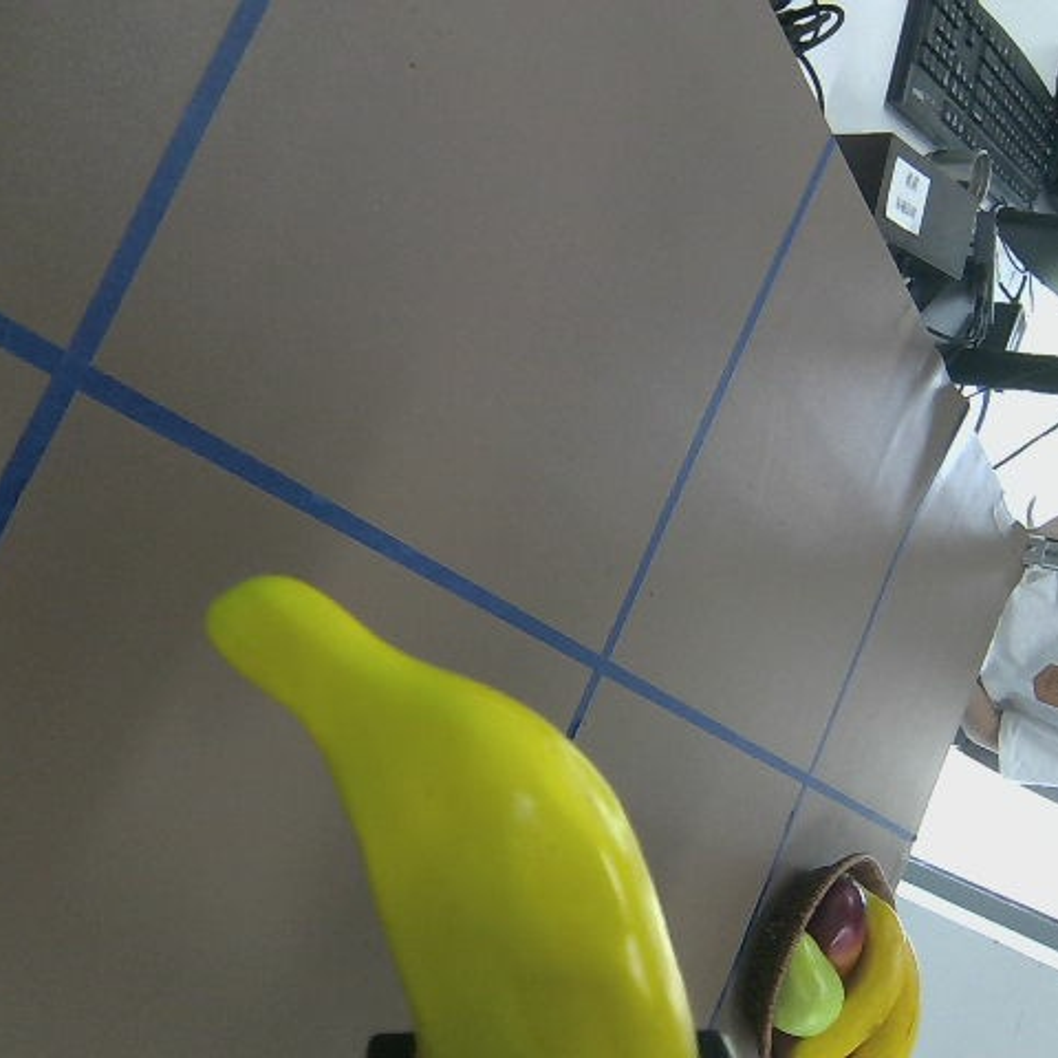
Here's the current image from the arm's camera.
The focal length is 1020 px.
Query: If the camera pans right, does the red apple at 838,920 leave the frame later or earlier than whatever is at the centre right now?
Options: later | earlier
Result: later
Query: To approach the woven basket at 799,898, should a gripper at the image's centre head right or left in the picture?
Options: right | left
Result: right
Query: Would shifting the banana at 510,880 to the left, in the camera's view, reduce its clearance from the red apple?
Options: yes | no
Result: no
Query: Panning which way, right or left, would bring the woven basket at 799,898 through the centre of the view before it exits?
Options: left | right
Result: right
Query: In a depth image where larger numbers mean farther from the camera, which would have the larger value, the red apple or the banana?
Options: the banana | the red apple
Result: the red apple
